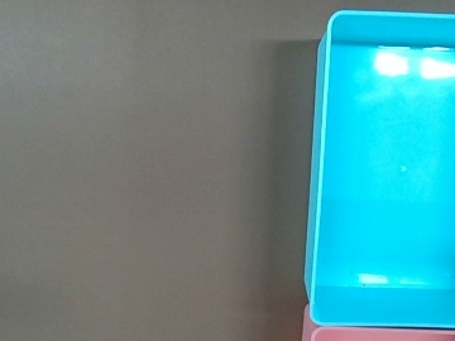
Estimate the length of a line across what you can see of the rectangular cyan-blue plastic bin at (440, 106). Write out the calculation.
True span: about 32.1 cm
Edge pixels: (428, 326), (447, 15)
Apparent span = sqrt((447 - 428)^2 + (326 - 15)^2) = 312 px
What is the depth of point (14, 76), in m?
0.573
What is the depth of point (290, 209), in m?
0.600
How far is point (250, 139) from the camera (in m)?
0.586
